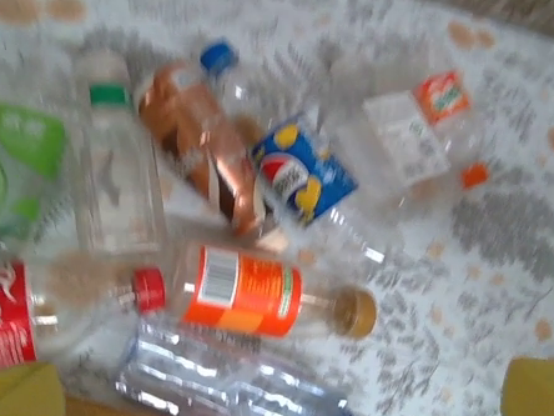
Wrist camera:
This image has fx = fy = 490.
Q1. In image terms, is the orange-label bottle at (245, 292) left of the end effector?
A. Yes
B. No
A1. A. Yes

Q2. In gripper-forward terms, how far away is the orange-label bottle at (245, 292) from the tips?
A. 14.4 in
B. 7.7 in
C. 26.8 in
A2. B. 7.7 in

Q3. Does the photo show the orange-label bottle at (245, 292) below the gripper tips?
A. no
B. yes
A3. A. no

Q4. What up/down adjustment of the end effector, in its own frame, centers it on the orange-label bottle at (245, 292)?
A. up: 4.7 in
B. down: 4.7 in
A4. B. down: 4.7 in

